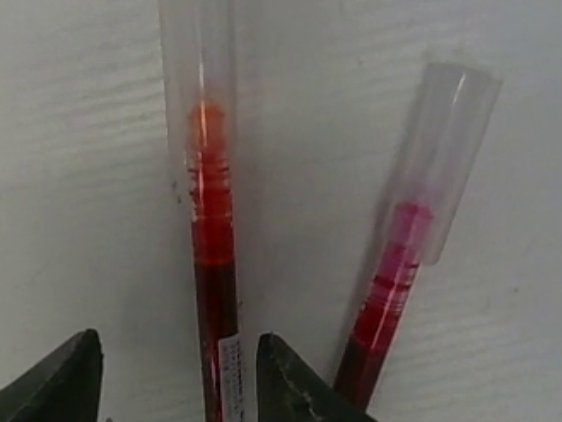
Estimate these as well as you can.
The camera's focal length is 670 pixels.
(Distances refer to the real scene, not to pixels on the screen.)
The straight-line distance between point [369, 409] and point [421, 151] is 65 mm.
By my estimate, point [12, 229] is 160 mm from the camera.
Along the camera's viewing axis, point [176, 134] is 156 mm out.
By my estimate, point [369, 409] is 169 mm from the camera.
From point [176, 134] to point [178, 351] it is 54 mm.
